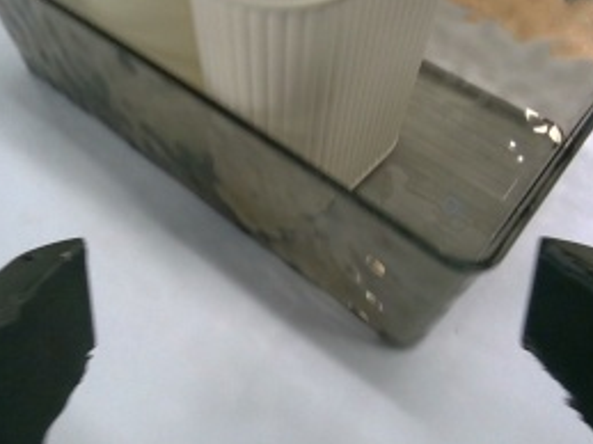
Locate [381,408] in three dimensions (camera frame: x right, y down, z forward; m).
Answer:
(0.032, 0.070, 0.187)

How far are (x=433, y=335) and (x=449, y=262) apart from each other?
0.079 m

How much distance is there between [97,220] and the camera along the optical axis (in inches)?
8.84

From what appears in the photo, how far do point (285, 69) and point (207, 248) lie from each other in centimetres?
9.7

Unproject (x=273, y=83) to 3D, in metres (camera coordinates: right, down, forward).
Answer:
(-0.007, -0.042, 0.153)

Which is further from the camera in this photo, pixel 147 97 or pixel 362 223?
pixel 147 97

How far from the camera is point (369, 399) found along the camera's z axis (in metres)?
0.189

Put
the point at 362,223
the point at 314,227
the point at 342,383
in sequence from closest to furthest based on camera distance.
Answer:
1. the point at 362,223
2. the point at 314,227
3. the point at 342,383

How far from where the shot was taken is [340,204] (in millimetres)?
148

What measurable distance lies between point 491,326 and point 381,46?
118 millimetres

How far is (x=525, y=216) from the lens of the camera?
0.153 meters

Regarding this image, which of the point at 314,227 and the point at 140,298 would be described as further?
the point at 140,298

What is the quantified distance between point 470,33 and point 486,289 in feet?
0.432

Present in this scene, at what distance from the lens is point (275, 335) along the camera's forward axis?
7.87 inches

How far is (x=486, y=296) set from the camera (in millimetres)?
212

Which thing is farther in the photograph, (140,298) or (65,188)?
(65,188)

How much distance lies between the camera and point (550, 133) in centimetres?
25.8

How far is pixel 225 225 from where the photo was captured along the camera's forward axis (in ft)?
0.738

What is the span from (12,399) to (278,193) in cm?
11.6

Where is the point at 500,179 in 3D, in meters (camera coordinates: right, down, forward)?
(0.097, -0.020, 0.244)

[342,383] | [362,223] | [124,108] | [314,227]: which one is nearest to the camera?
[362,223]

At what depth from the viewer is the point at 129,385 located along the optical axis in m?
0.187

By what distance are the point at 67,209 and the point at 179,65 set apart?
92mm
